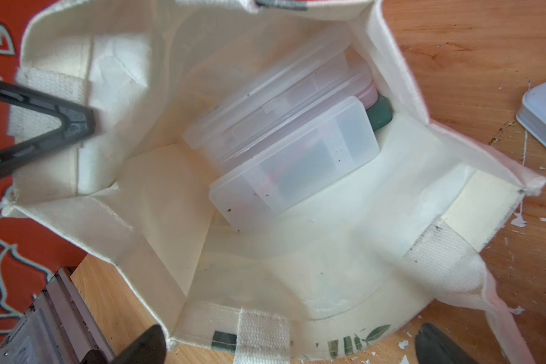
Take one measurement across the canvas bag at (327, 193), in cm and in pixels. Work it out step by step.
Actual size ≈ 28.9 cm
Opposite edges: (4, 200), (539, 190)
Apparent size = √((539 − 4)² + (200 − 190)²) = 535 px
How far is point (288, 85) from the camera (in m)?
0.283
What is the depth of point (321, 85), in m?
0.285
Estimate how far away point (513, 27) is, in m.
0.348
